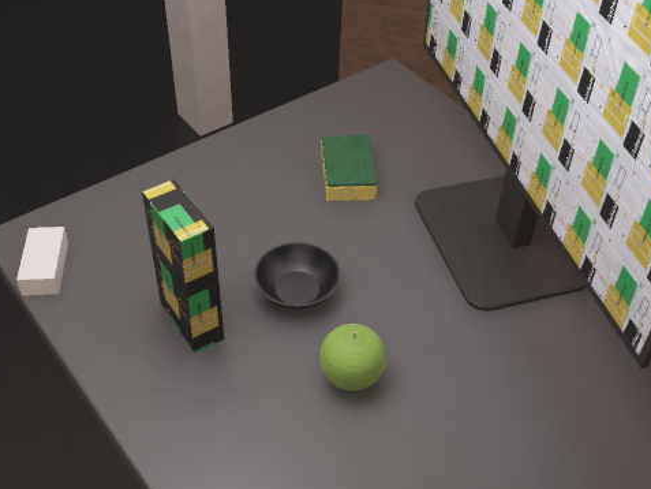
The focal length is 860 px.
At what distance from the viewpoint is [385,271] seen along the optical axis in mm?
1090

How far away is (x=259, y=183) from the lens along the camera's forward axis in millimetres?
1200

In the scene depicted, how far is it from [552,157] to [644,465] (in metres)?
0.340

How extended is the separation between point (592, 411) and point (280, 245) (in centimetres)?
41.6

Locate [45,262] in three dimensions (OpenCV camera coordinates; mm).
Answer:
(-339, 22, 1046)

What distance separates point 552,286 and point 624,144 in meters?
0.301

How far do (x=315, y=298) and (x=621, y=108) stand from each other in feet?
1.407

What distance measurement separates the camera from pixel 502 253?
1.103 m

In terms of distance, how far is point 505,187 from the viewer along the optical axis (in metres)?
1.094

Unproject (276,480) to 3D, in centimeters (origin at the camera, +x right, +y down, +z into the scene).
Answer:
(-5.0, 24.0, 88.4)

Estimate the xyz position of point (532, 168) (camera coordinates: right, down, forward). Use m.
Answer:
(0.240, -0.088, 0.991)

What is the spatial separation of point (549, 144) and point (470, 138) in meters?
0.346

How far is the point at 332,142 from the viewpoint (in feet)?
3.988

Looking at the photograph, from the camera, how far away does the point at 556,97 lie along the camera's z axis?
90.8cm

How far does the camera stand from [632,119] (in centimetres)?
78.3

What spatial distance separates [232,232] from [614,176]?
1.660ft

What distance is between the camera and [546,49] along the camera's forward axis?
90.8cm

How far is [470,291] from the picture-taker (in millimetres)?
1056
